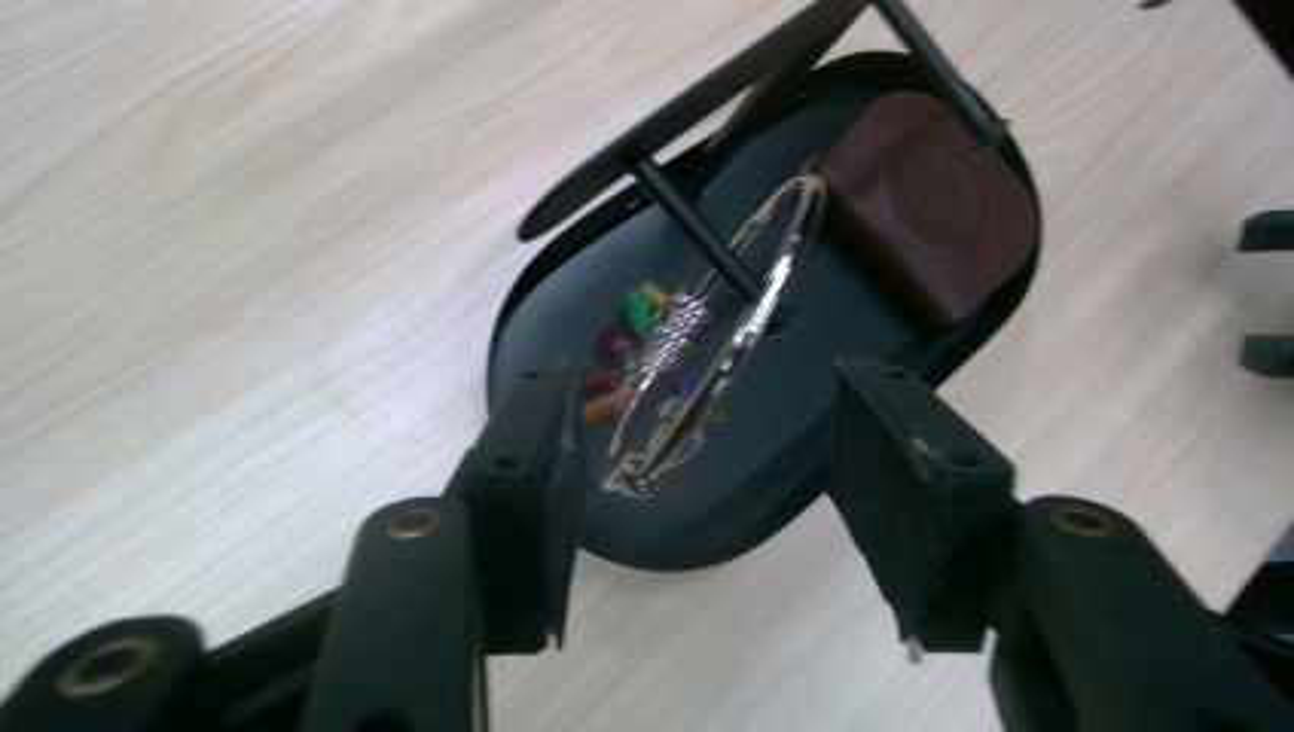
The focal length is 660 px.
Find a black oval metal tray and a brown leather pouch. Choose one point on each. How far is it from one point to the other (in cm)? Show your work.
Black oval metal tray: pixel (795, 459), depth ~ 30.7 cm
Brown leather pouch: pixel (932, 196), depth ~ 31.3 cm
Gap in the image plane ~ 14.1 cm
Depth gap = 31.3 - 30.7 = 0.6 cm
Straight-line distance = sqrt(gap in the image plane**2 + depth gap**2) = sqrt(14.1**2 + 0.6**2) = 14.1 cm
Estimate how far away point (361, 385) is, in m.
0.271
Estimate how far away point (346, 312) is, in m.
0.274
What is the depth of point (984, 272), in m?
0.314
